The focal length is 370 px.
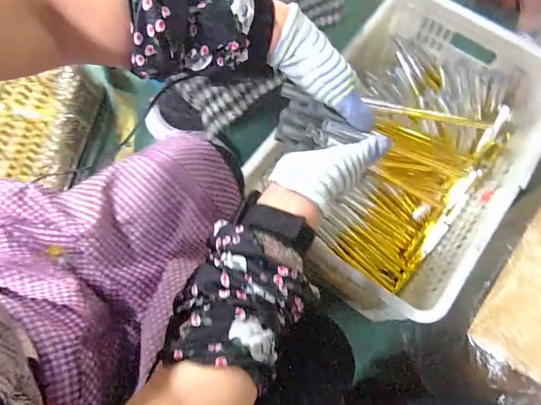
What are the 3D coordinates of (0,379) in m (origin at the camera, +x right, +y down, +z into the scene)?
(-0.147, 0.097, 0.214)

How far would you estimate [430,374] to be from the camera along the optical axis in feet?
2.135

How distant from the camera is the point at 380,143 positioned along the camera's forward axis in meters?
0.374

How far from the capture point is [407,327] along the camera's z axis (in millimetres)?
724

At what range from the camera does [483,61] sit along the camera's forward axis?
69.1 centimetres

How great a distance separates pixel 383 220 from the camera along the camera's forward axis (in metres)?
0.728

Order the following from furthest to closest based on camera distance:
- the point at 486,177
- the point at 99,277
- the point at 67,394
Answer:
the point at 486,177
the point at 99,277
the point at 67,394

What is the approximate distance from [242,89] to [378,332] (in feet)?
1.784

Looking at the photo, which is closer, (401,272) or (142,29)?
(142,29)

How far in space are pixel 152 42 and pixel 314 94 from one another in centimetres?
15.2

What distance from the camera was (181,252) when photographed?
0.434 meters

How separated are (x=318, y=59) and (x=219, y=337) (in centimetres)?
26.1

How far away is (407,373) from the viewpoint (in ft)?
2.187

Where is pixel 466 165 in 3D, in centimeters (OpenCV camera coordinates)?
(38.8, -7.4, 69.6)

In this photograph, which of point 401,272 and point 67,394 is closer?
point 67,394

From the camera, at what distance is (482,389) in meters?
0.596

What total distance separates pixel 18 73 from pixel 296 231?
23.9 centimetres

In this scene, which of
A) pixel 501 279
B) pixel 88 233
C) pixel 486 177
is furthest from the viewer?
pixel 486 177

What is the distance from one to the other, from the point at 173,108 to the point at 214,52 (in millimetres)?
431

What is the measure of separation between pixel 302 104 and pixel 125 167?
0.698 feet

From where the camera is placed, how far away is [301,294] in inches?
11.60

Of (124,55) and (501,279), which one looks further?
(501,279)

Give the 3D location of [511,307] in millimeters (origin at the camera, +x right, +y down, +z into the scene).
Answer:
(347, 152, 502)
